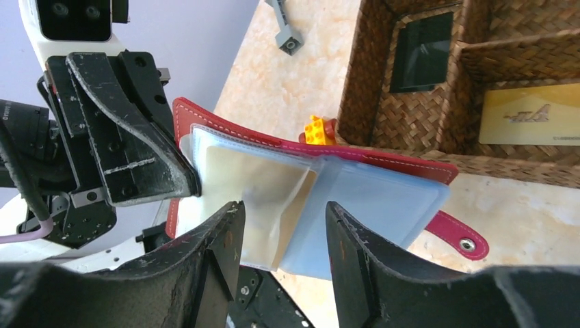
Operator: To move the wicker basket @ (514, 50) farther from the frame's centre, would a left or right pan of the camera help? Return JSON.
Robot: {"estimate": "left"}
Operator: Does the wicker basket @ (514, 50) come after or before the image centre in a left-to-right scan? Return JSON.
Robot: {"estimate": "after"}
